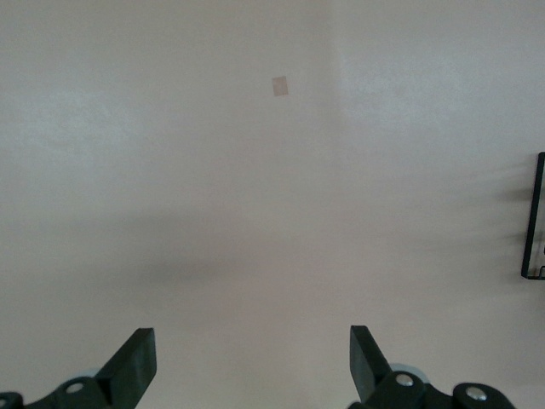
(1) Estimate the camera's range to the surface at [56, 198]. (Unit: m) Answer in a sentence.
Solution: The depth of the surface at [56, 198] is 0.574 m.
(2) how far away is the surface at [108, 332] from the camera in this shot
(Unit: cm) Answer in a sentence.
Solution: The range from the camera to the surface at [108, 332] is 61.8 cm.
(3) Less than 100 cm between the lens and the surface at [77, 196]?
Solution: yes
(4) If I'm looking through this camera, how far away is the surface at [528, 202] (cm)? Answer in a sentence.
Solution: Along the camera's viewing axis, the surface at [528, 202] is 57.1 cm out.
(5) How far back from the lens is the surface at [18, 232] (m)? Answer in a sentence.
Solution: Seen from the camera, the surface at [18, 232] lies at a depth of 0.585 m.
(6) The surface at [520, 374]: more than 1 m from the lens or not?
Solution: no
